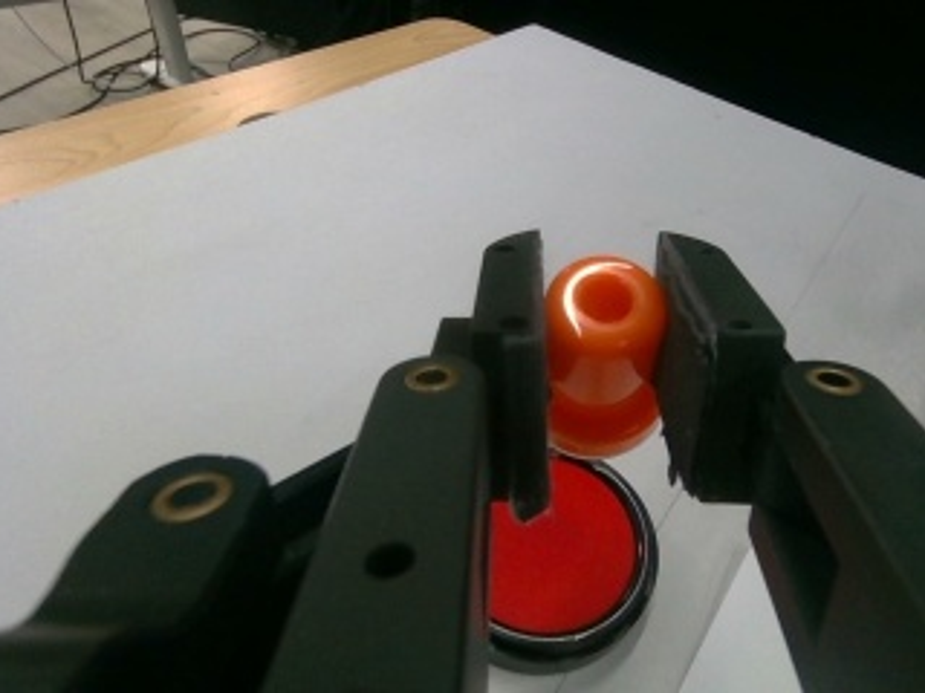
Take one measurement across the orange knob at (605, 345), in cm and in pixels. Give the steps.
Actual size ≈ 3.3 cm
Edge pixels: (605, 258), (605, 457)
Size in the image = 457 - 258 = 199 px
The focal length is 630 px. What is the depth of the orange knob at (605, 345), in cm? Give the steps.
Distance from the camera = focal length · actual size / size in the image = 630 · 3.3 / 199 = 10.4 cm
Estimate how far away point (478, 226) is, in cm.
30.4
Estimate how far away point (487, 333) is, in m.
0.076
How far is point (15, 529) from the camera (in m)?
0.170
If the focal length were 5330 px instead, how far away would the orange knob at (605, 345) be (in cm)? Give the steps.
Distance from the camera = focal length · actual size / size in the image = 5330 · 3.3 / 199 = 88.4 cm
